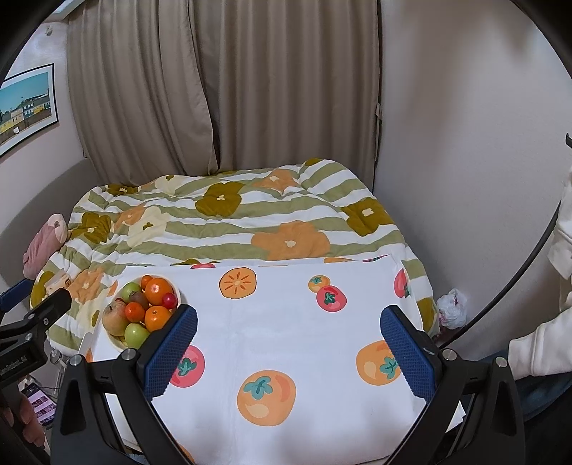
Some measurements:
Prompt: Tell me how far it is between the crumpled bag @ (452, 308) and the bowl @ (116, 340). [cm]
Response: It comes to 101.2 cm.

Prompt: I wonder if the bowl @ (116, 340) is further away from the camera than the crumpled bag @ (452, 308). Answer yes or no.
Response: no

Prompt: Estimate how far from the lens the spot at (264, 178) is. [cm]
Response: The depth is 118.6 cm.

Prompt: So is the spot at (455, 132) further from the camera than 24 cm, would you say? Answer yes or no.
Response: yes

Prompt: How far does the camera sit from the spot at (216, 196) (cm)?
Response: About 104.6 cm.

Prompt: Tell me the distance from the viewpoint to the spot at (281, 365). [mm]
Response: 317 mm.

